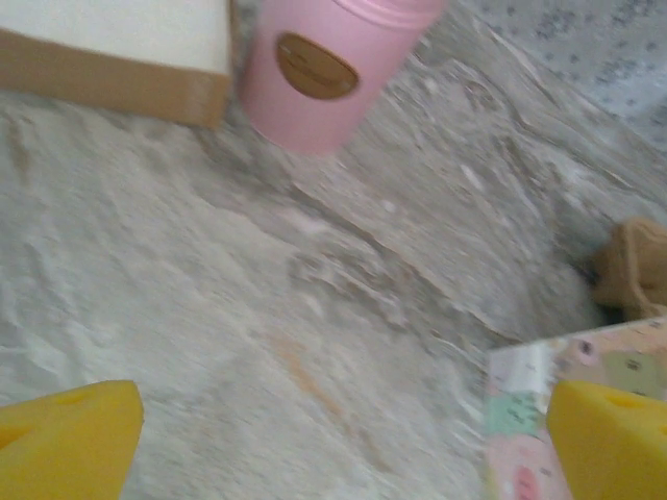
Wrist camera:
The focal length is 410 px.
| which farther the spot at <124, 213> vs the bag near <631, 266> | The bag near <631, 266> |
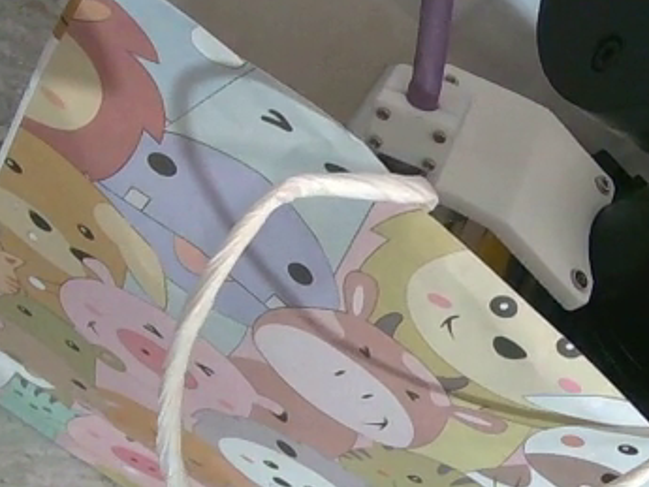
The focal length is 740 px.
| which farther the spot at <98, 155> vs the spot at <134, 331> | The spot at <134, 331> |
